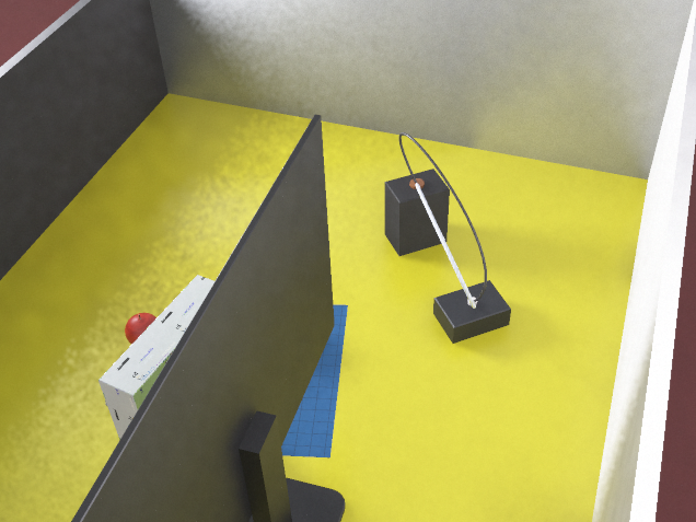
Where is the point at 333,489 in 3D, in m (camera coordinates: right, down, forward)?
(-0.021, 0.328, 1.265)

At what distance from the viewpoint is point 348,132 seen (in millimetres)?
1918

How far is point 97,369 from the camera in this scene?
4.778 ft

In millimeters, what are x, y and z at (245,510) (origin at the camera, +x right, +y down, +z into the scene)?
(-124, 303, 1072)

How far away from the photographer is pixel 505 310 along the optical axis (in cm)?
146.3

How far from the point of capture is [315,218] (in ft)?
3.697

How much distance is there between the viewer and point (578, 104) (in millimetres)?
1709

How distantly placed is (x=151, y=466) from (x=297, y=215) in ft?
1.226

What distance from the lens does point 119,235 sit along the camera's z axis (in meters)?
1.695

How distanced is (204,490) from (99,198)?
994 millimetres

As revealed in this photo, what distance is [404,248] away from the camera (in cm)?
161.7

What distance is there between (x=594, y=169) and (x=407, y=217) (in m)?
0.475

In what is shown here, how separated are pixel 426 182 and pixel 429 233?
3.93 inches

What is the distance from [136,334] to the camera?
4.754ft

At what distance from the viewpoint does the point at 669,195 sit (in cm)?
109.2

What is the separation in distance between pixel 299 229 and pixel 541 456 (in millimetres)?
532

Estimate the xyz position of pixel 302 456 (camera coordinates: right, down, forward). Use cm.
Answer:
(-6.8, 29.3, 131.8)
